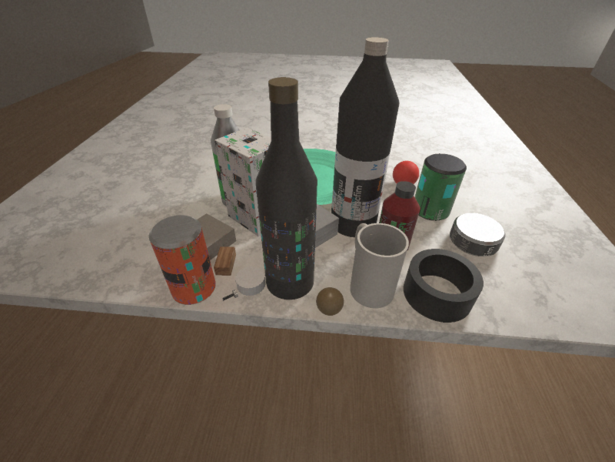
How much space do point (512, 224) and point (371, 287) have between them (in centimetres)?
36.8

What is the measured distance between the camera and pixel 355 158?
50.8 cm

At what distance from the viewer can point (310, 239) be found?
1.445 ft

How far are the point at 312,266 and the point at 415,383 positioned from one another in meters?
0.91

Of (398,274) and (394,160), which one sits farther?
(394,160)

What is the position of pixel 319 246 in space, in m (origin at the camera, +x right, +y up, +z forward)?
(0.021, -0.027, 0.591)

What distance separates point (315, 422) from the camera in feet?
3.49

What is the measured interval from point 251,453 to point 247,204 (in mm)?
830

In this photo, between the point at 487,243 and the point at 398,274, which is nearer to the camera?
the point at 398,274

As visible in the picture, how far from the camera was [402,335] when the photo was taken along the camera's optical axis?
0.48 meters

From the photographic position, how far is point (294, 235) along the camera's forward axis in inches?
16.42

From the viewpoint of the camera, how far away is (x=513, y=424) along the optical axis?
3.493 feet

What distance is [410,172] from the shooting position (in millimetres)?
698

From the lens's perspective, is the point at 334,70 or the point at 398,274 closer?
the point at 398,274

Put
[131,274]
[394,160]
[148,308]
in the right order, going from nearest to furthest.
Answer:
[148,308]
[131,274]
[394,160]

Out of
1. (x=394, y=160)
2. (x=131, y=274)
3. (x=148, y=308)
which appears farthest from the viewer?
(x=394, y=160)

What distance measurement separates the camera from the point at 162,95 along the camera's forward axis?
45.94 inches

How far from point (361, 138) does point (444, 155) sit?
22.2 cm

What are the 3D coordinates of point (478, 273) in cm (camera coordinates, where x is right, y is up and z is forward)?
(24.7, -6.2, 48.0)

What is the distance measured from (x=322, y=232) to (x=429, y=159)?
0.24 meters

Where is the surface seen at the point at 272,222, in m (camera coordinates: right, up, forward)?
(-0.043, 0.010, 0.408)

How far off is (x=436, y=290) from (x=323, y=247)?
20.6 cm

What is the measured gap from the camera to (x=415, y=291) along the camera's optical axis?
0.47 m
